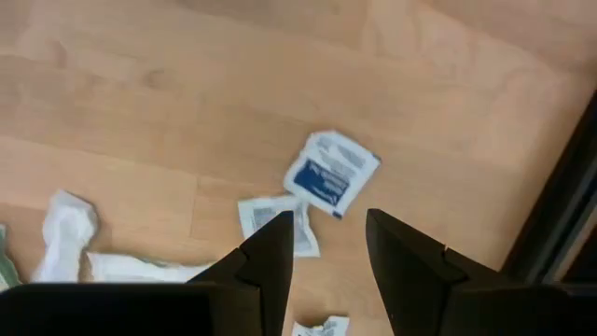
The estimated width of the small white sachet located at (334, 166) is 4.6 cm.
